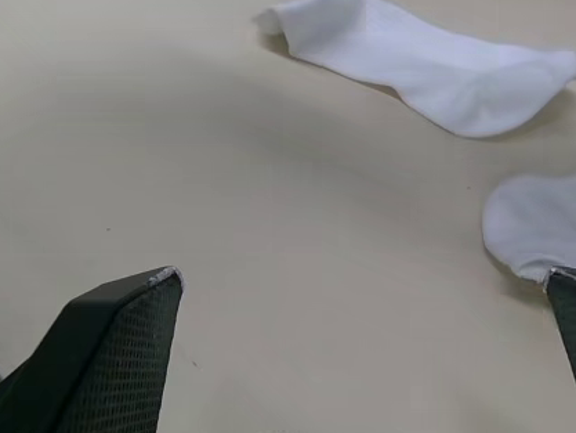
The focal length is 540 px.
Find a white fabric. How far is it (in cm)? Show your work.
Position in the image: (474, 86)
Opposite edges: (257, 19), (545, 102)
Size in the image = √((545 - 257)² + (102 - 19)²) = 300 px
Real size ≈ 17.5 cm
Depth = focal length × real size / size in the image = 540 × 17.5 / 300 = 31.5 cm
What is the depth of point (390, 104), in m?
0.30
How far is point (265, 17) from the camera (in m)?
0.32
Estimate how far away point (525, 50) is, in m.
0.32
